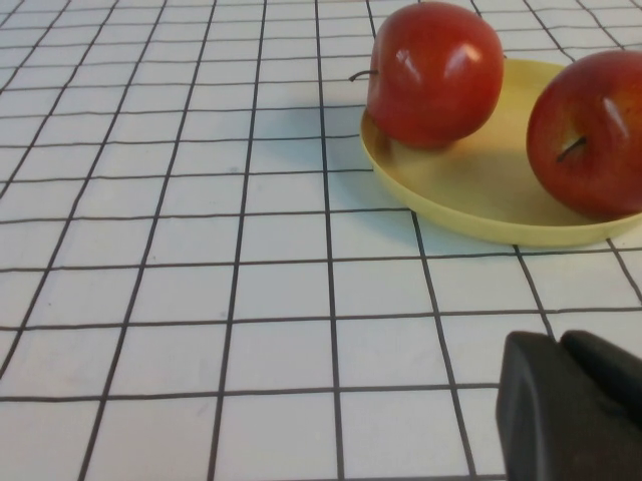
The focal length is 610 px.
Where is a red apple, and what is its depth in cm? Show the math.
Location: (585, 124)
Opposite edges: (584, 57), (584, 214)
Span in pixels = 214 − 57 = 157 px
Real span ≈ 7.7 cm
Depth = focal length × real span ÷ span in pixels = 610 × 7.7 ÷ 157 = 29.9 cm
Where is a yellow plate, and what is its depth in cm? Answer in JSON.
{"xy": [477, 189], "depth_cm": 35.1}
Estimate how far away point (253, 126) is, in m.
0.413
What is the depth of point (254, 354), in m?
0.269
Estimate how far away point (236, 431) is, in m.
0.241
